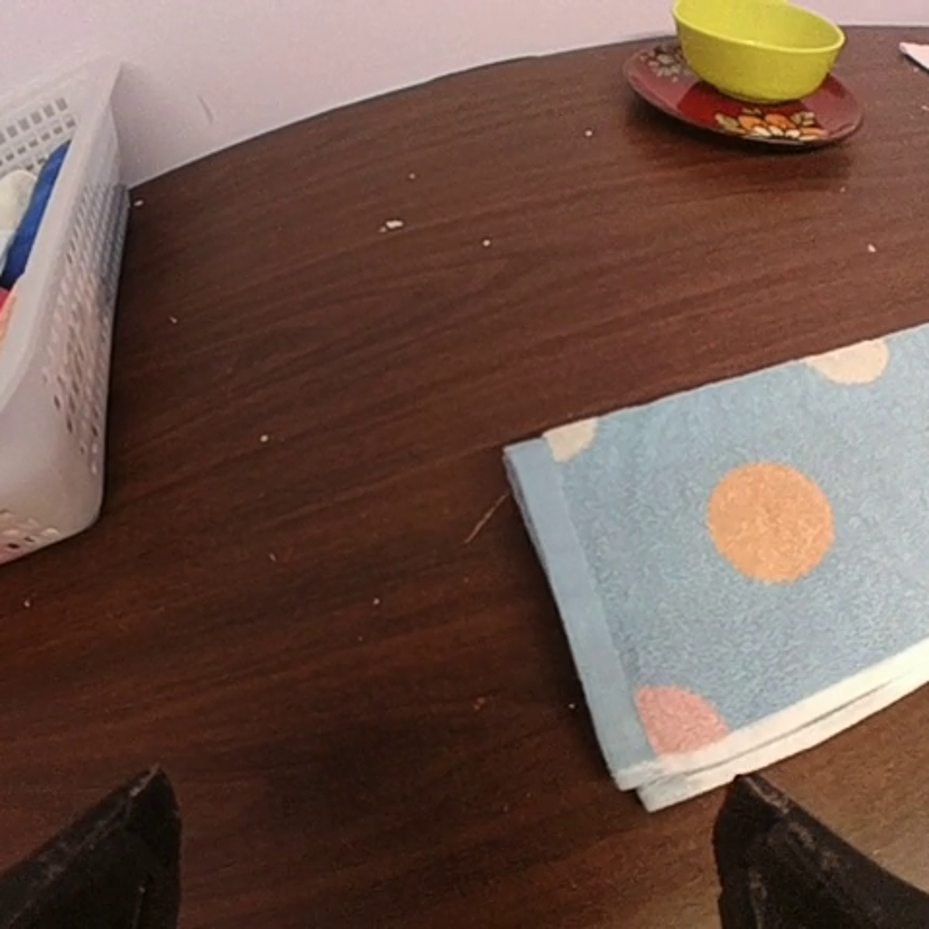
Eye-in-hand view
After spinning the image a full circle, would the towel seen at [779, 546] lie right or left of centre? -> right
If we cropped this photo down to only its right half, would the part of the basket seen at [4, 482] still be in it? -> no
